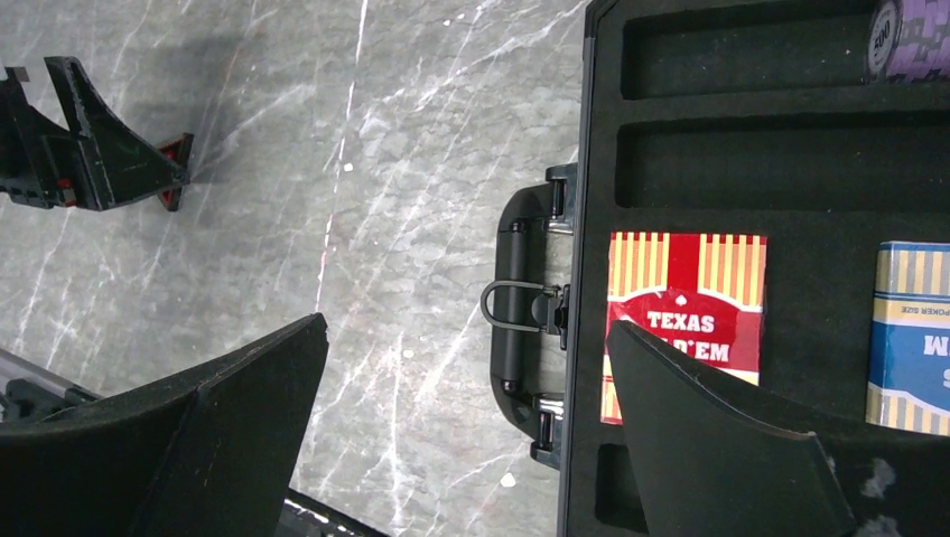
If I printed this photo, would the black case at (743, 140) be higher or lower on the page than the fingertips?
higher
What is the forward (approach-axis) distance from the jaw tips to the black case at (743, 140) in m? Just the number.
0.116
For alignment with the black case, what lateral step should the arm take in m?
0.131 right
